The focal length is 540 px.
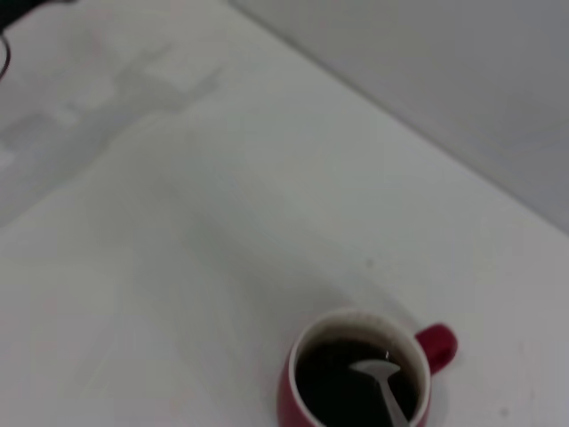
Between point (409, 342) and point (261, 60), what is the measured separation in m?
0.397

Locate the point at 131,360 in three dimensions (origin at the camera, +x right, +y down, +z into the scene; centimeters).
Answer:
(-11.4, 10.5, 38.9)

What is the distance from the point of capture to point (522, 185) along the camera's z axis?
1.514ft

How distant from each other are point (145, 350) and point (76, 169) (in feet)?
0.646

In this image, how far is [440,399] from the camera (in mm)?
382

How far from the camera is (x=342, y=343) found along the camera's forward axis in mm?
342

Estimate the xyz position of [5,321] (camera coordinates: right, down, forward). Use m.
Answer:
(-0.212, 0.080, 0.405)

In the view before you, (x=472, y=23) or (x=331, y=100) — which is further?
(x=331, y=100)

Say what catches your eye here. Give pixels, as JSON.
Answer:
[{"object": "cup", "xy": [293, 405]}]

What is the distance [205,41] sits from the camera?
0.628m

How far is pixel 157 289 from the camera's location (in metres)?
0.424

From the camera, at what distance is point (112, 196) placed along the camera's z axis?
18.93 inches

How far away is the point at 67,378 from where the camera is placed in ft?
1.247

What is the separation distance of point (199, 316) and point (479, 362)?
21.1cm

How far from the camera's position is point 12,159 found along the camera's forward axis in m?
0.505

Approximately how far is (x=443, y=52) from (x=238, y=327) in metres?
0.268

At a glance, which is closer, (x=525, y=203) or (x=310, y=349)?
(x=310, y=349)
